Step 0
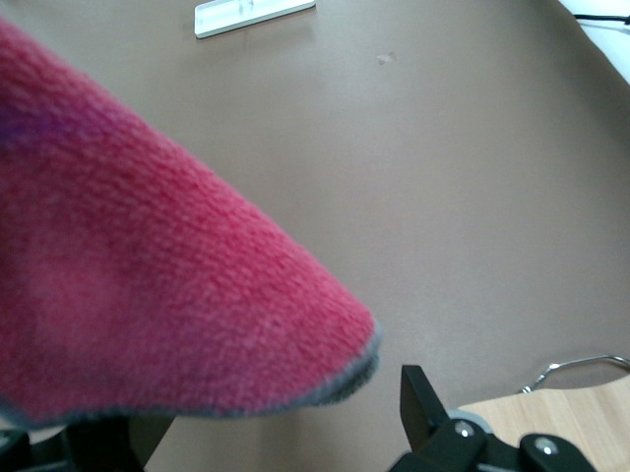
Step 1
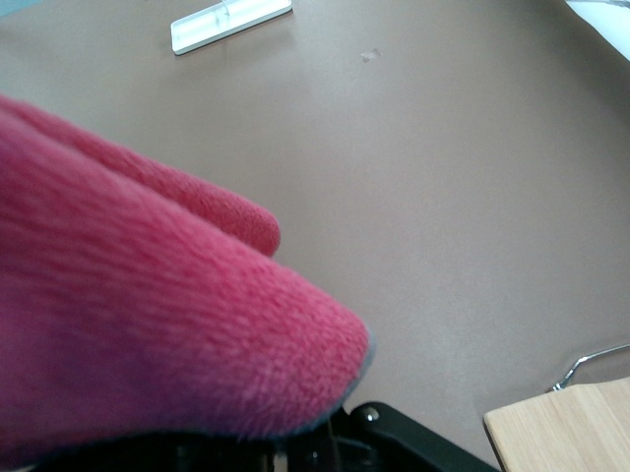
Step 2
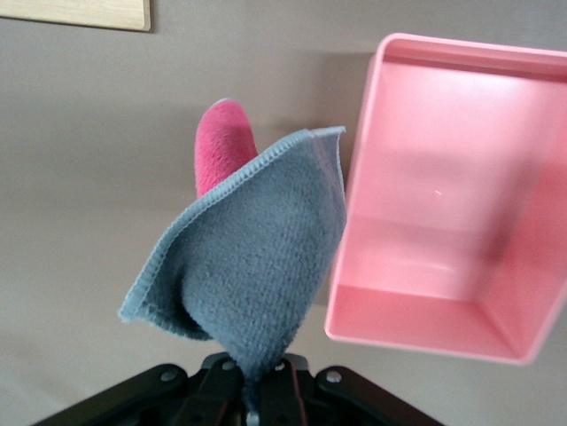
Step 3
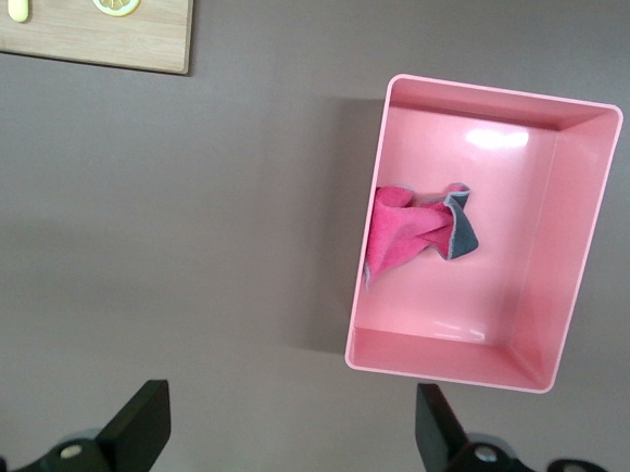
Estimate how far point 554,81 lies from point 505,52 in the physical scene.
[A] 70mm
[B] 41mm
A
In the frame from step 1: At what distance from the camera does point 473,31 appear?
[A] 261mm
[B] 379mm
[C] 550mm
C
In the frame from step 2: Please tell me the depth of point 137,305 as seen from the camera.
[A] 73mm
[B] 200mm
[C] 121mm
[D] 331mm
C
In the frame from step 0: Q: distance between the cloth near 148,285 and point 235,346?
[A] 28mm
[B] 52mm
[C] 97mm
A
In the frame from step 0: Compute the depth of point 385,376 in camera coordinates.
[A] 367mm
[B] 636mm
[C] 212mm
A
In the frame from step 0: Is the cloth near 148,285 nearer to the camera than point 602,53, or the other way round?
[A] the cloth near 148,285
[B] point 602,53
A
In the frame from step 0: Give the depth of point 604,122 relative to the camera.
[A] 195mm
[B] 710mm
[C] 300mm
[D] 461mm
D
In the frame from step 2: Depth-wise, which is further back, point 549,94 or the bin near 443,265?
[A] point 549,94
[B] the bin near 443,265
B
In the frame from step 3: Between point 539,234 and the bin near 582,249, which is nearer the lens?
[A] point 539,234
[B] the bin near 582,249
B
